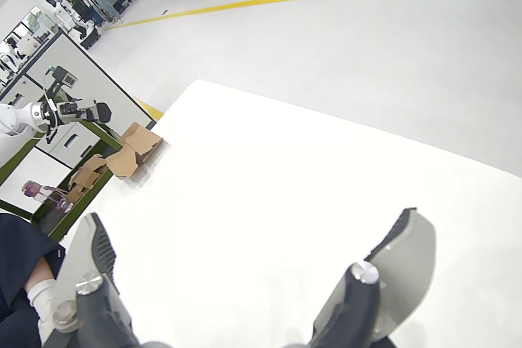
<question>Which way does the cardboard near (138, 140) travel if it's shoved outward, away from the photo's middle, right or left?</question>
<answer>Left</answer>
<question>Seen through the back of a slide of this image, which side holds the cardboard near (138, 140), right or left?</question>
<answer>Right</answer>
